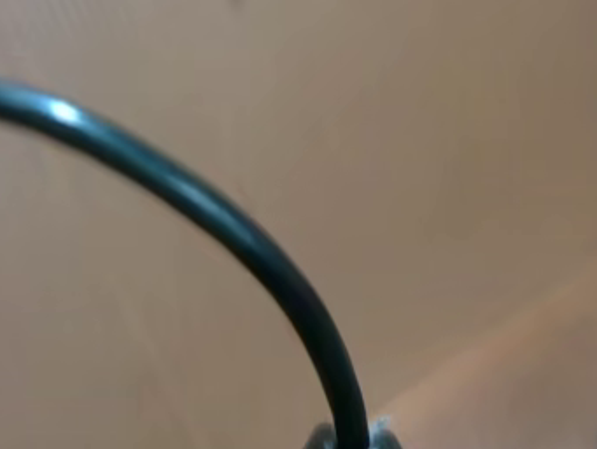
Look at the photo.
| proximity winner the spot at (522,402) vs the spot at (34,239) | the spot at (34,239) |
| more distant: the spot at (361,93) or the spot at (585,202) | the spot at (585,202) |
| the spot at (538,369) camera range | 0.710 m |
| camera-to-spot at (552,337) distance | 0.747 m |
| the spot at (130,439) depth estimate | 0.563 m |
